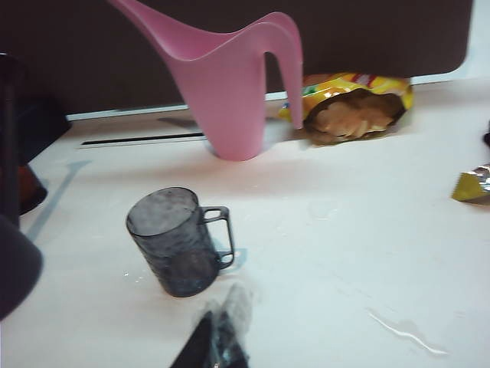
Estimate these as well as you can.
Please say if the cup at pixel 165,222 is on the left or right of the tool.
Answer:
Left
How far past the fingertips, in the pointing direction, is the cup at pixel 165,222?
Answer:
0.232 meters
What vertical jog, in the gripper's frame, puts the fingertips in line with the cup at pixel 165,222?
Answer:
Down 0.149 meters
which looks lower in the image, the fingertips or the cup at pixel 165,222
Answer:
The fingertips
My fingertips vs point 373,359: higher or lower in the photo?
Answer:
Higher
